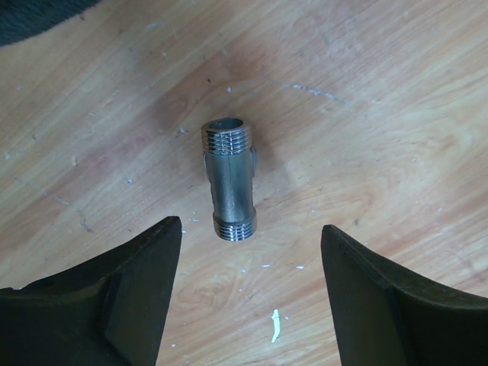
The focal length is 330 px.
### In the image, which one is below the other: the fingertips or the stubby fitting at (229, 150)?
the fingertips

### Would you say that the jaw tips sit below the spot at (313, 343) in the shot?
no

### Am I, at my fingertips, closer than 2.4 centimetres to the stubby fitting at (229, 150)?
no

